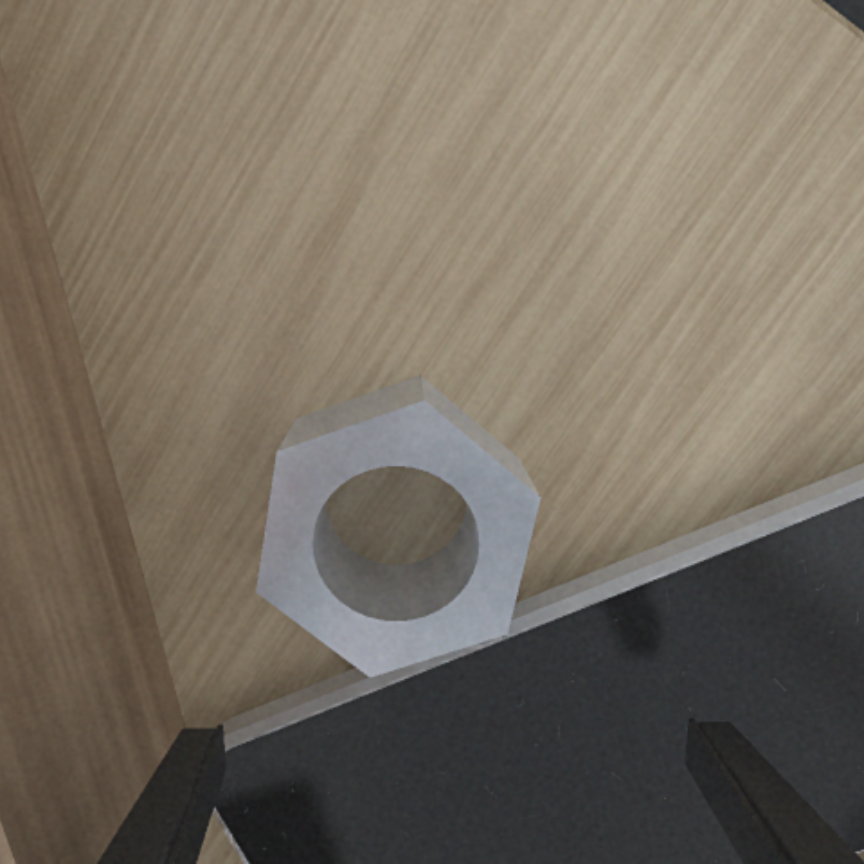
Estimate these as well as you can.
Input: How far to the left or right of where the gripper is pointing is the nut at <400, 596>? Roughly is fine.
Output: 8 millimeters left
Input: Point <605, 161> sideways from the fingers: how far?
[a] 23 millimeters left
[b] 23 millimeters right
Output: [b]
Input: Tell me the sideways distance I'd have to cover to line up with the phone at <618, 677>.
[a] 29 millimeters right
[b] 29 millimeters left
Output: [a]
Input: If the gripper were to line up with point <143, 690>, would it shift left or right?
[a] right
[b] left
Output: [b]
Input: Where's point <573, 603> relative to the claw, left or right?
[a] right
[b] left
Output: [a]
Input: How far forward of the tool tip is the nut at <400, 596>, along the tool axis? Roughly is fine.
Output: 11 millimeters
